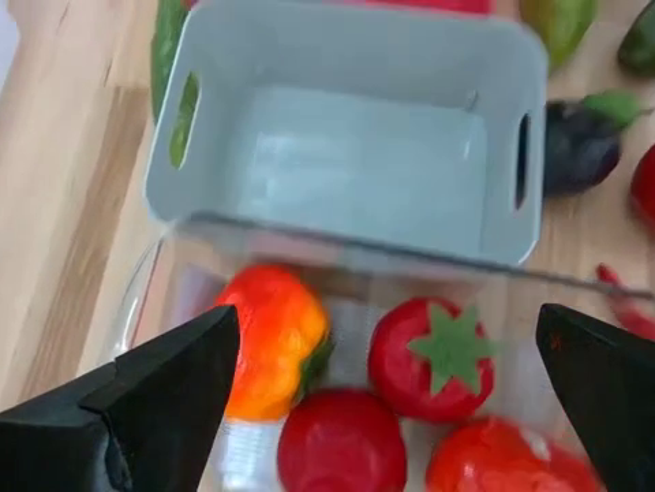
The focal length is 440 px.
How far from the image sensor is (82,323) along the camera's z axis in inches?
11.49

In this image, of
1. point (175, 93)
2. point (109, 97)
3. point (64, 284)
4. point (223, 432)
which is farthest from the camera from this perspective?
point (109, 97)

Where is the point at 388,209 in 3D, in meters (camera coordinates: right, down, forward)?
(0.041, -0.024, 0.295)

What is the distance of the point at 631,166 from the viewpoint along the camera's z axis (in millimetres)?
294

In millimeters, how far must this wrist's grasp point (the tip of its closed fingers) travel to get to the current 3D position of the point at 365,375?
173

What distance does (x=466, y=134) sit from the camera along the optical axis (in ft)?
0.991

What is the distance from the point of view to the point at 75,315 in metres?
0.293

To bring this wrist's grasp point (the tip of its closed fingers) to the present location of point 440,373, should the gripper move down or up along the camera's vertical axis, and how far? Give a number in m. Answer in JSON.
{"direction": "down", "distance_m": 0.039}

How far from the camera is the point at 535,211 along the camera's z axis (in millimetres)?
208

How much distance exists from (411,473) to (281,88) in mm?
265

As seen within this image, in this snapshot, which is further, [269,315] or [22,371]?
[22,371]

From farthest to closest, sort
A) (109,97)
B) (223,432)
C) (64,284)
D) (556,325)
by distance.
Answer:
(109,97)
(64,284)
(223,432)
(556,325)

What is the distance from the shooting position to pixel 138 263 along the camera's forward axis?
0.981 ft

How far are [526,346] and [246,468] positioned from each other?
187mm

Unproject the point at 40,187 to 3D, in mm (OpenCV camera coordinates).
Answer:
(-199, -40, 315)

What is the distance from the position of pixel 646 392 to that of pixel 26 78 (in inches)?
16.11

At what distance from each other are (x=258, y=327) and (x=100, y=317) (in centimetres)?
14.0

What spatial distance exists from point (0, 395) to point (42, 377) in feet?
0.091

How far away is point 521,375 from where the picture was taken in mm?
268

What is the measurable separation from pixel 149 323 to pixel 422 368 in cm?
12.6

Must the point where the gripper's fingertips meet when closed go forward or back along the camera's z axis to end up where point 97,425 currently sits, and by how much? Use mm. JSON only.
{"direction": "back", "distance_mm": 50}

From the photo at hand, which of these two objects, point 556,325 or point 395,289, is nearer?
point 556,325

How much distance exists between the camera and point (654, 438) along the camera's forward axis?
0.069 metres

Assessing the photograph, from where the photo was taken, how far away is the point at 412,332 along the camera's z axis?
0.213 meters

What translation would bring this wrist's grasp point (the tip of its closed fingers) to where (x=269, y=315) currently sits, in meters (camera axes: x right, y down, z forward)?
(-0.043, 0.013, 0.106)

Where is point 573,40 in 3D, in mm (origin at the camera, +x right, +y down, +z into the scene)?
(165, -138, 288)

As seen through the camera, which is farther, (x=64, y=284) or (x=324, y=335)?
(x=64, y=284)
